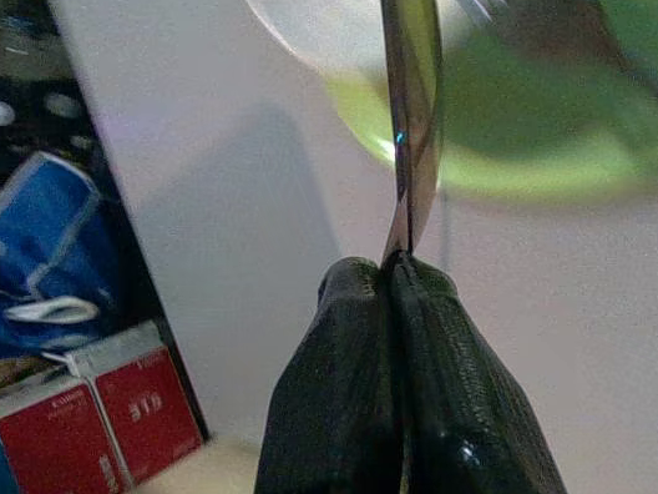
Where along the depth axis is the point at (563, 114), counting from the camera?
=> The range from the camera to the point at (563, 114) is 7 inches.
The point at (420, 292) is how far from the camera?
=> The distance from the camera to the point at (420, 292) is 3 inches.
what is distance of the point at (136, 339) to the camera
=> The point at (136, 339) appears at a camera distance of 27 inches.
